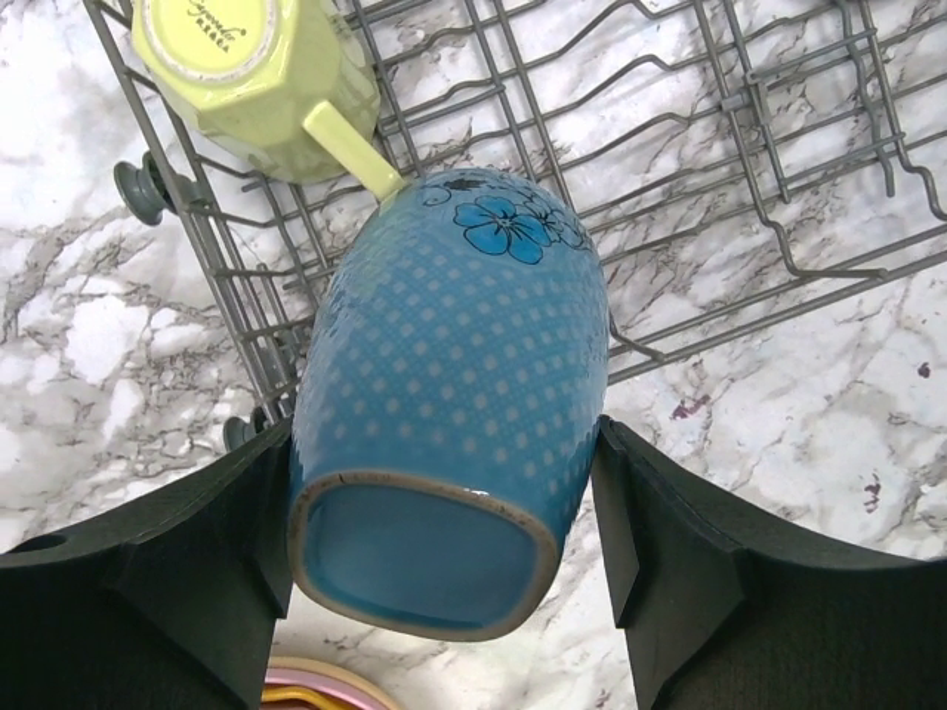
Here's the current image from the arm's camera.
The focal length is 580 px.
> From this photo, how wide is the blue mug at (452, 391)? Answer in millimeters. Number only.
62
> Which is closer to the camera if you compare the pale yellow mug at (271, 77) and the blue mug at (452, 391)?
blue mug
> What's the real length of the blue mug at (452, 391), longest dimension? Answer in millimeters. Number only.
115
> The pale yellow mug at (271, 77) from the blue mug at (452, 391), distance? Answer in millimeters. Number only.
165
